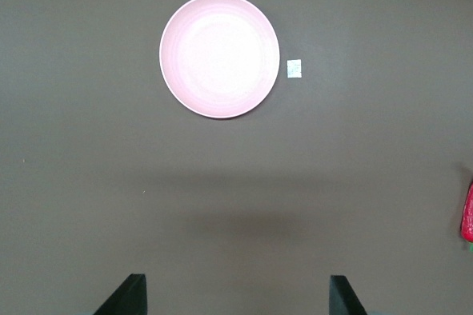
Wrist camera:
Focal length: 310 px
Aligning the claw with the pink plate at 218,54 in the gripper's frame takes 6cm left and 22cm up.
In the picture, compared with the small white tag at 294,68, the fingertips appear lower.
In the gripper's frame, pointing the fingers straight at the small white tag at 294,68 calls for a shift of 7cm right and 20cm up.
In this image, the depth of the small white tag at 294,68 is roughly 54cm.
